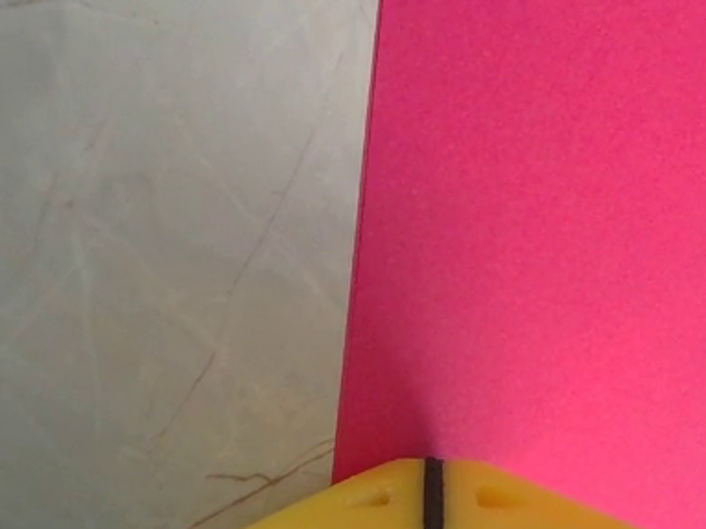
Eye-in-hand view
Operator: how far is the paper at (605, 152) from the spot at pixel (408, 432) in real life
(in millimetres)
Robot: 45
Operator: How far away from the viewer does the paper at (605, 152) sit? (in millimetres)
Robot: 94
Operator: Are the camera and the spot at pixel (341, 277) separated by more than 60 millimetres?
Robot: yes
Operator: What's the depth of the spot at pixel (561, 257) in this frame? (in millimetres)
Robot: 96
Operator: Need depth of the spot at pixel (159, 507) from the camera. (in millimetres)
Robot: 76
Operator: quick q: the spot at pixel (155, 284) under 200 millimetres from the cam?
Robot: yes
